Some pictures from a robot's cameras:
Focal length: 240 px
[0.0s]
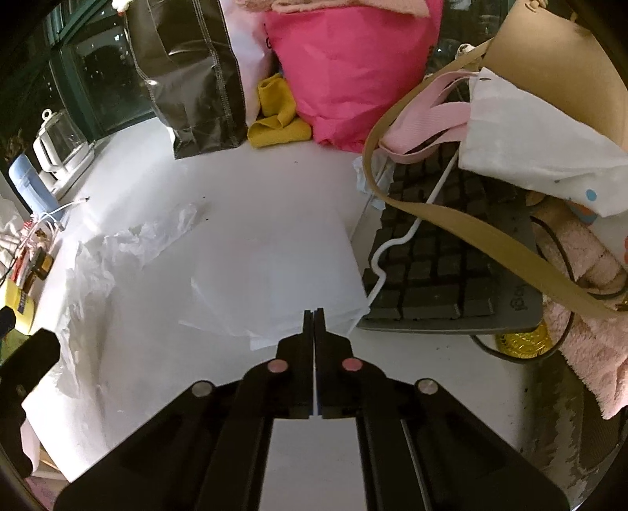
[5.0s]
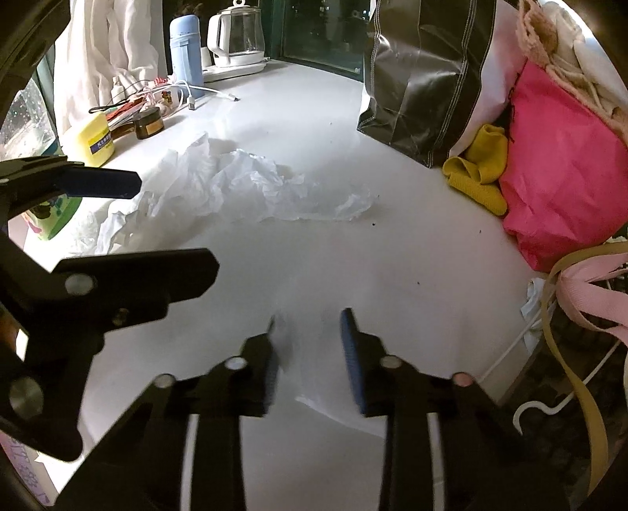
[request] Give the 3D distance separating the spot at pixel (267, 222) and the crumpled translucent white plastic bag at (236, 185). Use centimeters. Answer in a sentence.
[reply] The distance is about 4.8 cm.
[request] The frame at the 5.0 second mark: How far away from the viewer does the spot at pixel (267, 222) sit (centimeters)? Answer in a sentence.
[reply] The depth is 18.8 cm.
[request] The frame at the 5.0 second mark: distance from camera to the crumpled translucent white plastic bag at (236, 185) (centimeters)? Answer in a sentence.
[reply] It's roughly 19.6 cm from the lens.
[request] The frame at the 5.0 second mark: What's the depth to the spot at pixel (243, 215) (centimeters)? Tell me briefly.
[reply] Depth: 19.0 cm.
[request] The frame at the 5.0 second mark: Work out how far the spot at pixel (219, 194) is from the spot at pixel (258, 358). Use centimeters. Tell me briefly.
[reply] Just about 15.0 cm.
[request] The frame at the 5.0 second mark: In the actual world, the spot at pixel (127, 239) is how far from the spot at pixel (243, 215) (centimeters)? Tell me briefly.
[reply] Somewhere around 9.7 cm.
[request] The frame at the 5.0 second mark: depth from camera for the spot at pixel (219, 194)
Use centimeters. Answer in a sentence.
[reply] Its depth is about 18.8 cm.
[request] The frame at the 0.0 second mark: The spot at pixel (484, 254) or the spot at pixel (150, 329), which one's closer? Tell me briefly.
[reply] The spot at pixel (484, 254), by the look of it.
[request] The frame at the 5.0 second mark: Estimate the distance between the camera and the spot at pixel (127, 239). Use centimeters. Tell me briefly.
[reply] Depth: 14.0 cm.
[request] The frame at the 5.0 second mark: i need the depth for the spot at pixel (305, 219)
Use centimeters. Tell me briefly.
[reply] 19.3 cm or so.
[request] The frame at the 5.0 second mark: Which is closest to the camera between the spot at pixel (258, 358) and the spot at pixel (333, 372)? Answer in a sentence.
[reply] The spot at pixel (258, 358) is closer to the camera.
